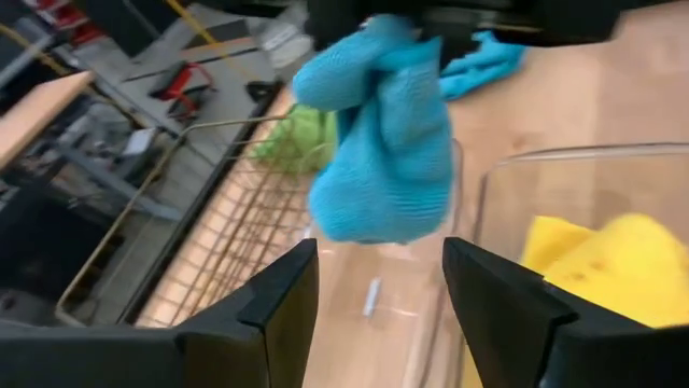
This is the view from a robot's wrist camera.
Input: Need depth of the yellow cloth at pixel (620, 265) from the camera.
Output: about 22.5 cm
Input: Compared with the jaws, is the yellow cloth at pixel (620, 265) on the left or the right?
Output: right
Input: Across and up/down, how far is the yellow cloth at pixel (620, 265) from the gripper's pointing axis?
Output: 16.8 cm to the right and 6.4 cm down
